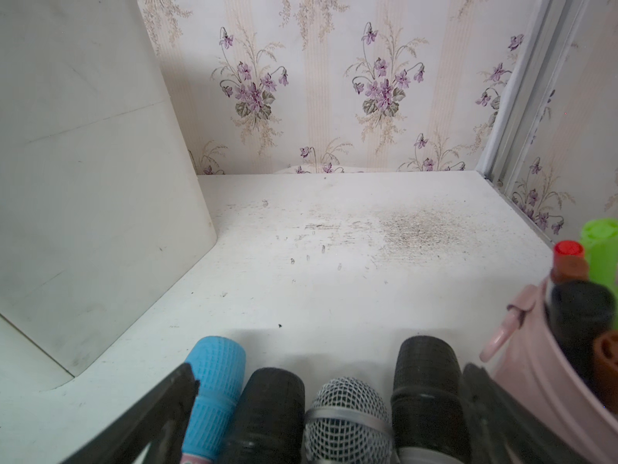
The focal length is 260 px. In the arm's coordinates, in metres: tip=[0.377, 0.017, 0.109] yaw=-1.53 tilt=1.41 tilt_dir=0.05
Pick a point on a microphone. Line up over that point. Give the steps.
Microphone: at (348, 434)
Going straight down, the gripper lands at: (329, 445)
Error right in the image ~ 0.010 m
Error up in the image ~ 0.004 m
Image right, in the arm's axes = (cos(yaw), sin(yaw)) = (cos(-1.53), sin(-1.53)) = (0.041, -0.999)
Image up, in the arm's axes = (-sin(yaw), cos(yaw)) = (0.999, 0.041)
Move = error right * image right + error up * image up = 0.010 * (0.041, -0.999) + 0.004 * (0.999, 0.041) = (0.004, -0.010) m
Goal = tip + move = (0.377, 0.017) + (0.004, -0.010) = (0.381, 0.007) m
Length of the move = sqrt(0.004**2 + (-0.010)**2) = 0.011 m
Lined up already (within 0.02 m)? 0.011 < 0.02, so yes
